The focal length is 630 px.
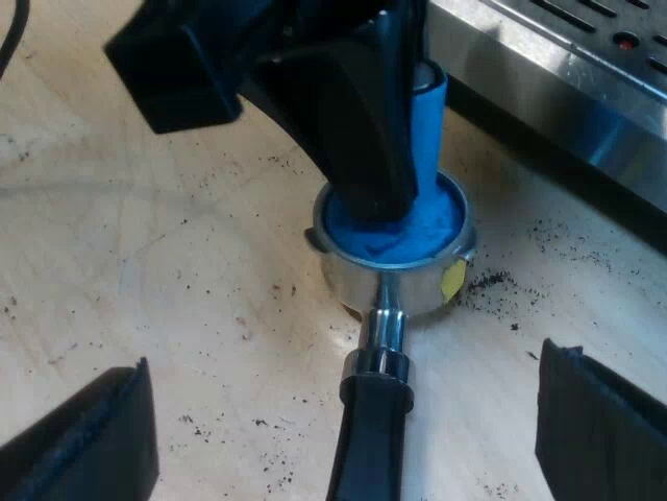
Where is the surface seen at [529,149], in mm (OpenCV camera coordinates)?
(90, -54, 309)

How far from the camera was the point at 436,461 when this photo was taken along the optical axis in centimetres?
22.2

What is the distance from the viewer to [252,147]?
1.023ft

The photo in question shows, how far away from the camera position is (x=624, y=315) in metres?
0.26

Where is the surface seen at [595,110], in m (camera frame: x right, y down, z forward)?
(0.101, -0.060, 0.256)

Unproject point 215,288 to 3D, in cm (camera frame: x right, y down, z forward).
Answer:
(-5.3, 1.1, 26.4)

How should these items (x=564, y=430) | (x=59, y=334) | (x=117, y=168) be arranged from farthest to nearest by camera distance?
(x=117, y=168) > (x=59, y=334) > (x=564, y=430)

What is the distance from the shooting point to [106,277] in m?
0.27

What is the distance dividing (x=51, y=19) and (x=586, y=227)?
0.32 m

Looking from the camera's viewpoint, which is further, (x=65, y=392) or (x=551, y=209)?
(x=551, y=209)

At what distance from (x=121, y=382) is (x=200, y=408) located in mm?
150

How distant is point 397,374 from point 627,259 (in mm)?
122

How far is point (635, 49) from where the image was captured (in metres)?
0.26

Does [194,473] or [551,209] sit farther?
[551,209]

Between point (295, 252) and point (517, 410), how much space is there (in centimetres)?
11.1

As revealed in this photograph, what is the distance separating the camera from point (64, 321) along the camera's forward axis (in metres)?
0.26

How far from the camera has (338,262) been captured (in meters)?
0.23

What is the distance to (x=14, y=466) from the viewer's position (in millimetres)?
67

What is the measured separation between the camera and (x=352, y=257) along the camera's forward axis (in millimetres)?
222

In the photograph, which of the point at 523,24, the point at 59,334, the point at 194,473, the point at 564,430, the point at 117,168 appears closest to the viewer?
the point at 564,430

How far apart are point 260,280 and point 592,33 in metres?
0.17

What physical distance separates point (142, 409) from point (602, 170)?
0.23 metres

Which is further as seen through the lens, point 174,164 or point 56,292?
point 174,164
